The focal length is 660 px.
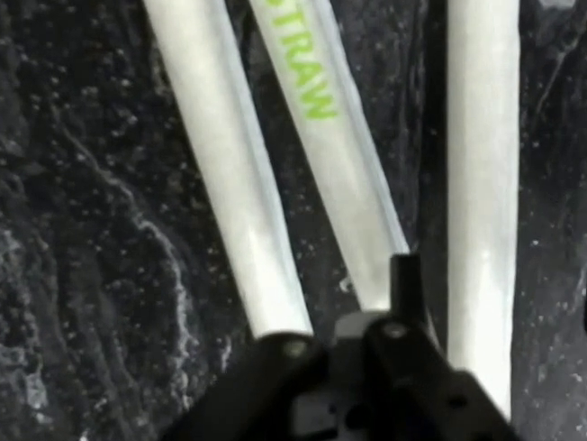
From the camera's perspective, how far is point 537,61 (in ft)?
0.517

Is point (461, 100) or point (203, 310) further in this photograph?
point (203, 310)

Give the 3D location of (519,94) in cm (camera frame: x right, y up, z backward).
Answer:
(5.7, 3.2, -16.2)

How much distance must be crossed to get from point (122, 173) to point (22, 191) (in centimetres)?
3.2

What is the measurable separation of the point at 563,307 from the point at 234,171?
0.100 metres

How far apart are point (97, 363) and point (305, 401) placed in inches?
5.18

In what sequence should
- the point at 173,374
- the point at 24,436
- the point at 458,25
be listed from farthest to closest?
the point at 24,436
the point at 173,374
the point at 458,25

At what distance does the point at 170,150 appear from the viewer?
0.624 feet

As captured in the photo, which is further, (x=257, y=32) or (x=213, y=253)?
(x=213, y=253)

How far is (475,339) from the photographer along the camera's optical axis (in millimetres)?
170

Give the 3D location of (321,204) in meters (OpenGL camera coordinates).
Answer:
(0.008, 0.005, -0.186)

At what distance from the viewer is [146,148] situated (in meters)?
0.191

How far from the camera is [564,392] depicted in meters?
0.192

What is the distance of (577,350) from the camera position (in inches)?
7.33

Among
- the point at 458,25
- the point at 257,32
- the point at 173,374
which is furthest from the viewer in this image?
the point at 173,374

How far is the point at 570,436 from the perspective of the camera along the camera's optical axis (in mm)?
198

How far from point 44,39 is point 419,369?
0.451 feet

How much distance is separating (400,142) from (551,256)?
5.3 centimetres

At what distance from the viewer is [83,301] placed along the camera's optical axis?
8.58 inches

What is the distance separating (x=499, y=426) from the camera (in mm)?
88

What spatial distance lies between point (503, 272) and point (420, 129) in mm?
43

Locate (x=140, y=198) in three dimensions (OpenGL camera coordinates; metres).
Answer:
(-0.043, 0.006, -0.198)

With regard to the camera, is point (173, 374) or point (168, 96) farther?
point (173, 374)
